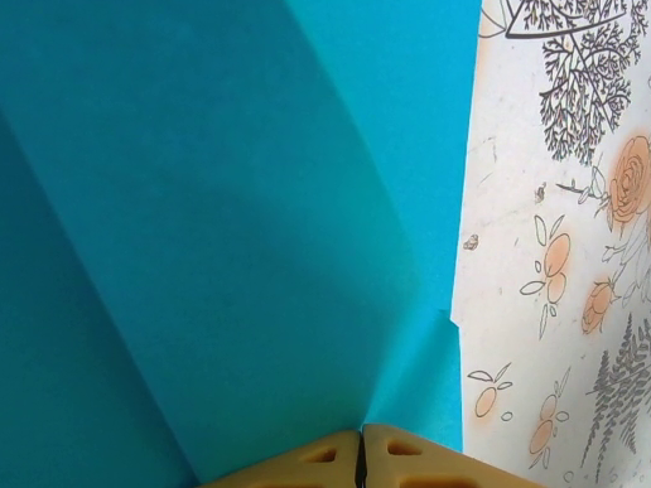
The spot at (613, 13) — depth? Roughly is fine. approx. 116mm
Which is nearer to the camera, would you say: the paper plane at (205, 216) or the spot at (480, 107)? the paper plane at (205, 216)
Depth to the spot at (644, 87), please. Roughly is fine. approx. 136mm
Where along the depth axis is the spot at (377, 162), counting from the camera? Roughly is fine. approx. 74mm
